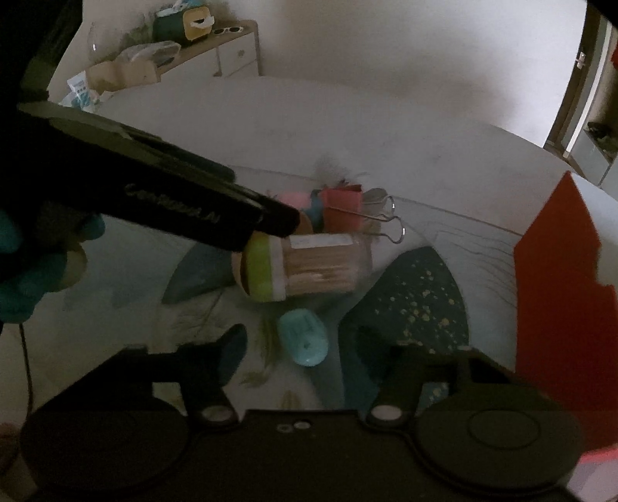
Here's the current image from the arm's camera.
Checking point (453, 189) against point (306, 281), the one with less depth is point (306, 281).
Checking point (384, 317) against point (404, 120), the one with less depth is point (384, 317).
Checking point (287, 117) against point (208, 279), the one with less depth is point (208, 279).
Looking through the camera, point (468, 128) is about 38.1 cm away.
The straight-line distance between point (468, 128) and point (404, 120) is 11.9 cm.
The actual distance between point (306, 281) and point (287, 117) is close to 30.4 cm.
